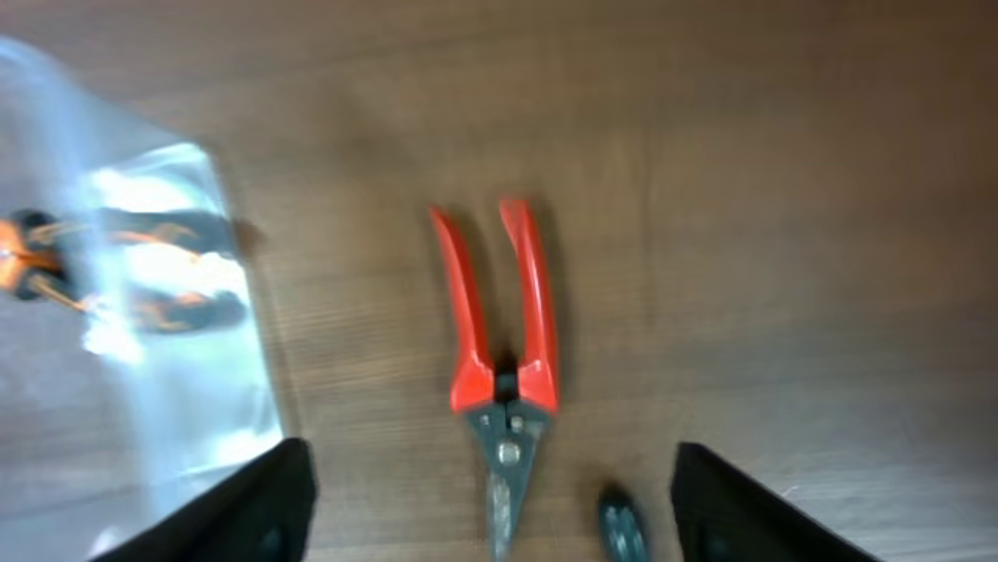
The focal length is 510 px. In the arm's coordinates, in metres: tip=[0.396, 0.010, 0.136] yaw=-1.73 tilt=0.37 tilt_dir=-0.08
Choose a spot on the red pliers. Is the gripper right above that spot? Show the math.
Red pliers: pixel (504, 400)
Where the gripper would land: (505, 332)
Error right in the picture ~ 0.000 m
Error up in the picture ~ -0.029 m
Picture right, in the arm's axes = (cos(yaw), sin(yaw)) = (cos(-1.73), sin(-1.73)) = (-0.159, -0.987)
Picture up, in the arm's axes = (-sin(yaw), cos(yaw)) = (0.987, -0.159)
Move = error right * picture right + error up * picture up = 0.000 * (-0.159, -0.987) + (-0.029) * (0.987, -0.159) = (-0.029, 0.005) m
Goal = tip + move = (0.396, 0.010) + (-0.029, 0.005) = (0.367, 0.015) m
Length of the move = sqrt((-0.029)**2 + 0.005**2) = 0.029 m
Lined up (within 0.02 m)? 0.029 >= 0.02, so no
